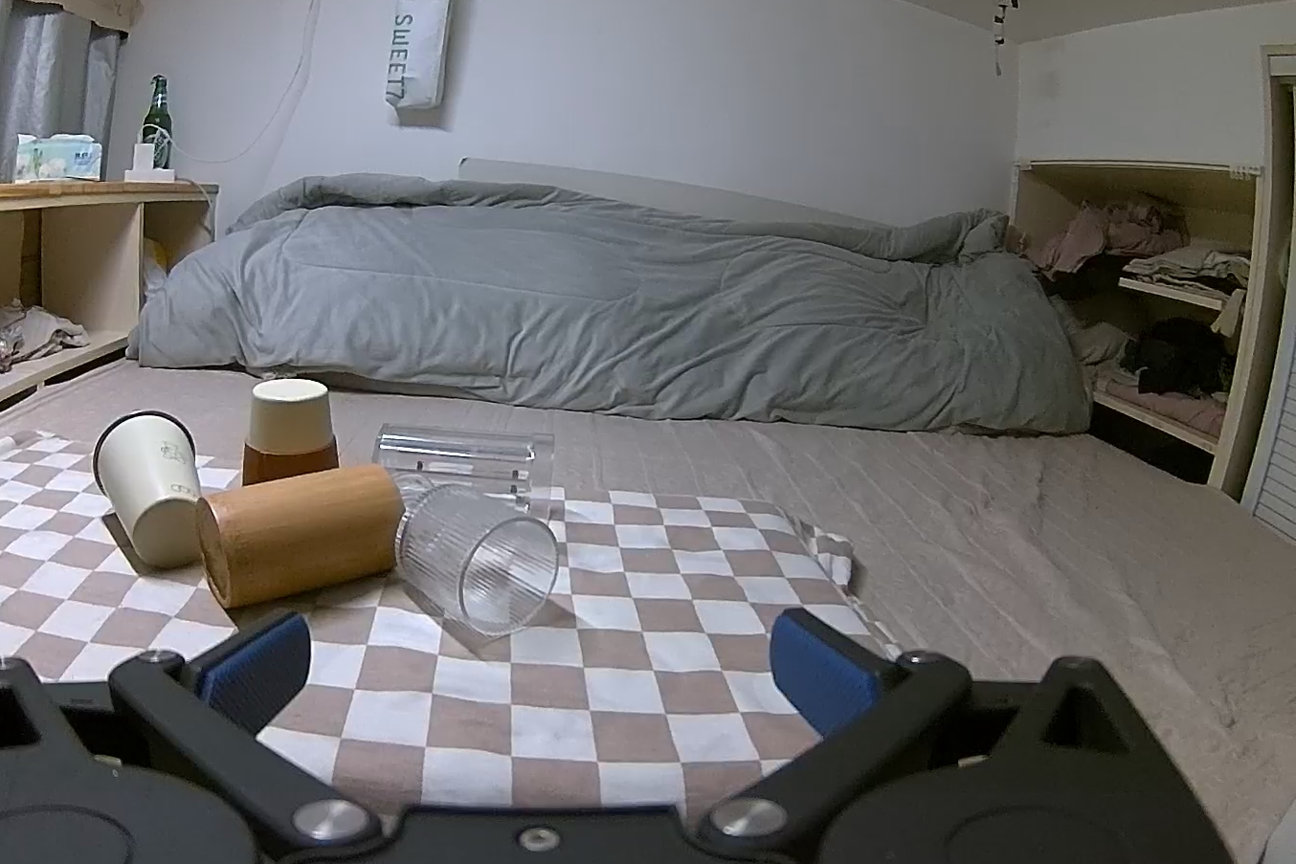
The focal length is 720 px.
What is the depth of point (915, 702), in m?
0.07
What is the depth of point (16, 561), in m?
0.38
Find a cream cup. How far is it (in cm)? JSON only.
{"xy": [148, 488], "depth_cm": 40.6}
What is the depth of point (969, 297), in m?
1.34
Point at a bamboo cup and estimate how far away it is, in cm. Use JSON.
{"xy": [297, 536], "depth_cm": 38.9}
